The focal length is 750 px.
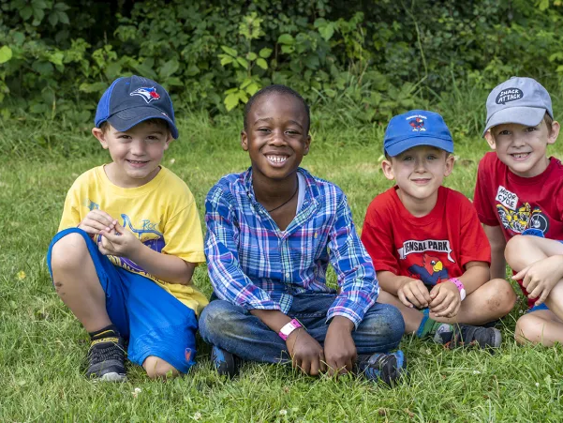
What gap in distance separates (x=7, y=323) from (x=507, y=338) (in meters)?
2.14

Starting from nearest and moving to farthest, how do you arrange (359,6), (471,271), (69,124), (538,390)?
(538,390)
(471,271)
(69,124)
(359,6)

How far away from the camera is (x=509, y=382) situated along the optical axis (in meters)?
2.59

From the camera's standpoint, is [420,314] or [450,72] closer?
[420,314]

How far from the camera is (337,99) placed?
307 inches

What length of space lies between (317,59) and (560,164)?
503 centimetres

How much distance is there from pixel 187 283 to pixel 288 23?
5490mm

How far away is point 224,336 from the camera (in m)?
2.84

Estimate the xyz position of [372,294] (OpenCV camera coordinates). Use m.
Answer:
(0.36, 0.33, 2.99)

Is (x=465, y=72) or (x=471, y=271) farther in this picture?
(x=465, y=72)

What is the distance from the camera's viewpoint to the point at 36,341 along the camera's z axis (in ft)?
10.3

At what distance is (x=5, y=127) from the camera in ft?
23.9

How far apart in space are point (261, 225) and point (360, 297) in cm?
48

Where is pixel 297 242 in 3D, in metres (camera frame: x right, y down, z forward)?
(0.06, 0.12, 3.02)

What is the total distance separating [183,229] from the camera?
10.1 ft

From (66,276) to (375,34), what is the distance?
252 inches

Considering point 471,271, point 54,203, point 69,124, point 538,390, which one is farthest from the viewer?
point 69,124

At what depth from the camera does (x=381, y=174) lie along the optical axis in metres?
5.95

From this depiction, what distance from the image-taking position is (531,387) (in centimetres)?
253

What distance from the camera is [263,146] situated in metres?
2.93

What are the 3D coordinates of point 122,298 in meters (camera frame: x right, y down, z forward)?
(-0.66, 0.36, 3.10)

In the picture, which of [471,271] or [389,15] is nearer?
[471,271]

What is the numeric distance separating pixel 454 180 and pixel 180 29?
12.4ft
